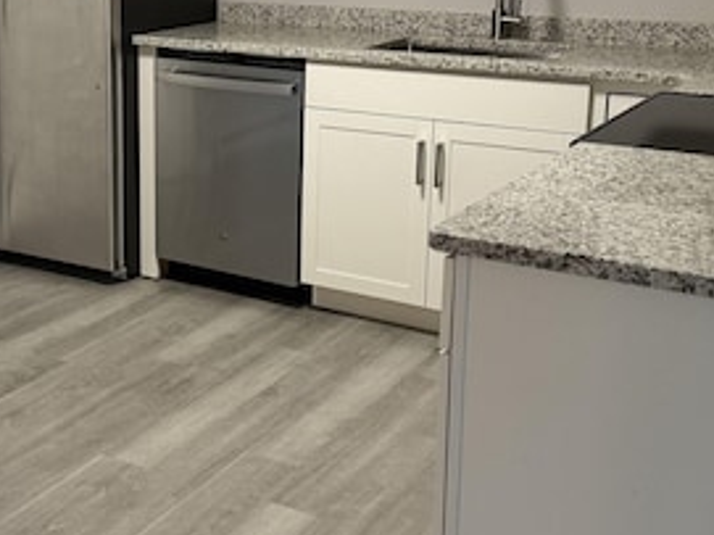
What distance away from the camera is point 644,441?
167cm

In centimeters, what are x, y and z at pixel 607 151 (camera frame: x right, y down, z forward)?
(45, -21, 222)

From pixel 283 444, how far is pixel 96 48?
165cm

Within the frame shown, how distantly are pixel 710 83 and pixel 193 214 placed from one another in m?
1.75

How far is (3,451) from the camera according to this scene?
291 cm

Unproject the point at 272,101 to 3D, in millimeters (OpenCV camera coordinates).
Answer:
(-278, -549, 3868)

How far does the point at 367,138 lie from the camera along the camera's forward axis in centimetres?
378

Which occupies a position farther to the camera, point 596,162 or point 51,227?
point 51,227

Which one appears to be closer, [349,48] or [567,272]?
[567,272]

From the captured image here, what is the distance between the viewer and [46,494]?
273 centimetres

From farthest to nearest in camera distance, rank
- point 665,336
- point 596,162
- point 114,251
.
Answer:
point 114,251
point 596,162
point 665,336

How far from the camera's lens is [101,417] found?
3.14 metres

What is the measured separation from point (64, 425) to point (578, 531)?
5.61ft

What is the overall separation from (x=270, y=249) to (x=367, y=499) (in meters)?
1.37

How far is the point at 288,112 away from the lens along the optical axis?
3858mm

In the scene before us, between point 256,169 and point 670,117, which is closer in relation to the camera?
point 670,117

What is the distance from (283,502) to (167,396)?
653mm

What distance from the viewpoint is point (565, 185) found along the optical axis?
6.41ft

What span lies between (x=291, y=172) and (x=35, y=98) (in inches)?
39.5

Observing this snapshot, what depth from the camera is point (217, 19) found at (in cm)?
455

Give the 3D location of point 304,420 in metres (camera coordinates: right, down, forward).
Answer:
(-0.15, 0.41, 3.22)

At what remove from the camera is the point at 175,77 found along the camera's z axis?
4.01m

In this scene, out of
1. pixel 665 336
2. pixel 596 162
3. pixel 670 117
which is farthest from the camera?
pixel 670 117
